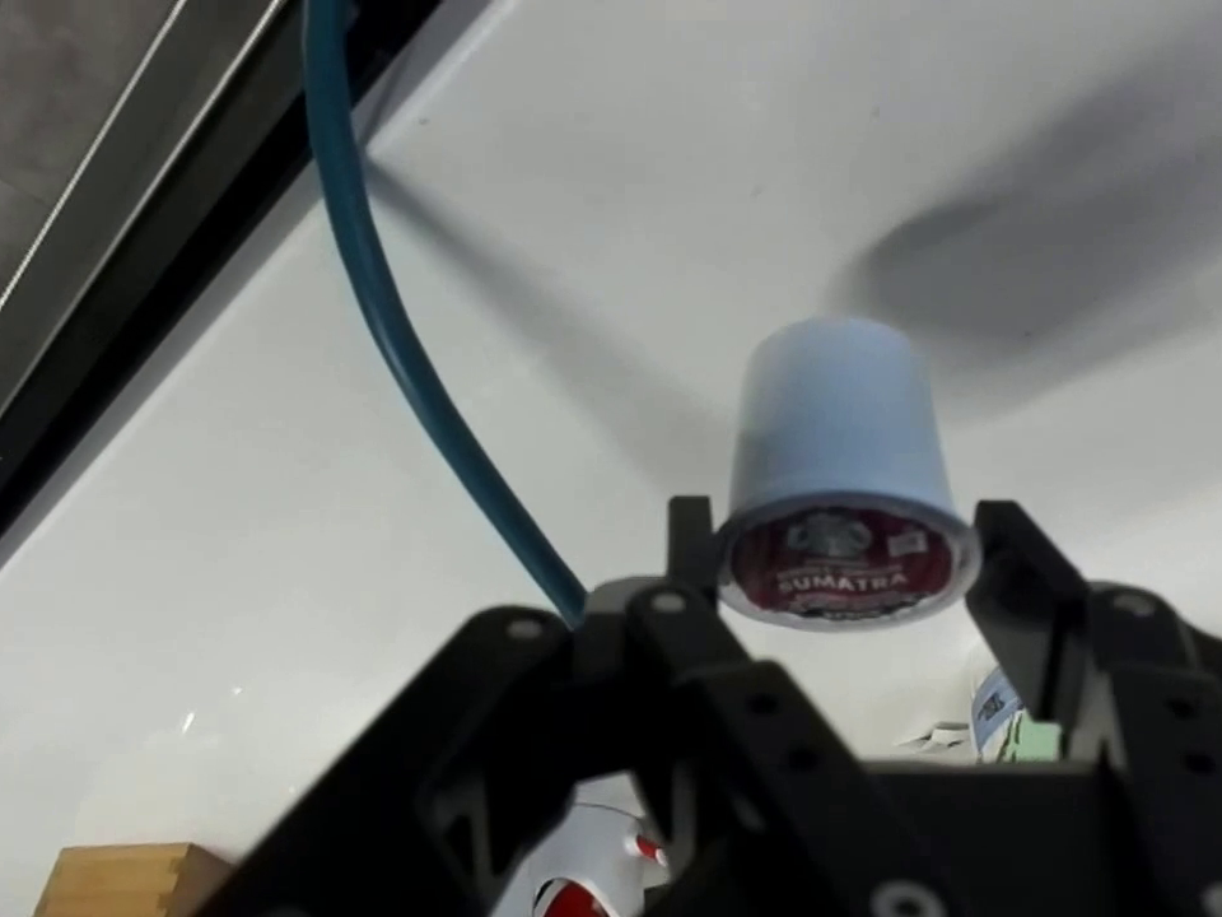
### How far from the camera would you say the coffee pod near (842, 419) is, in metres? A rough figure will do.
0.16 metres.

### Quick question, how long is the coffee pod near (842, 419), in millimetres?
61 millimetres.

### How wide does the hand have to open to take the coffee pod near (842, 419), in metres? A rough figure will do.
0.04 metres.

